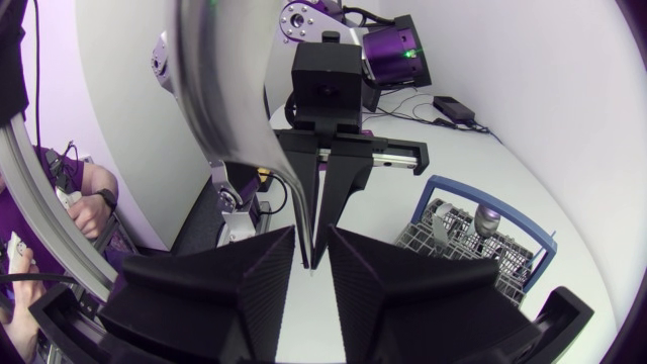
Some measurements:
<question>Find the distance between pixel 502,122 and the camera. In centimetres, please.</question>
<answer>Maybe 70.3 cm.</answer>
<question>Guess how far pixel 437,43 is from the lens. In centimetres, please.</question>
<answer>The camera is 110.1 cm from pixel 437,43.</answer>
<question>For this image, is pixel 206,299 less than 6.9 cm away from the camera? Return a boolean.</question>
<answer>true</answer>
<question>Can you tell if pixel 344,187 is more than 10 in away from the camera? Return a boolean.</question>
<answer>false</answer>
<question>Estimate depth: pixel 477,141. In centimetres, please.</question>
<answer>Roughly 74.7 cm.</answer>
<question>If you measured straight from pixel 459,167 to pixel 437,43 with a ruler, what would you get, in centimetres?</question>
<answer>About 94.4 cm apart.</answer>
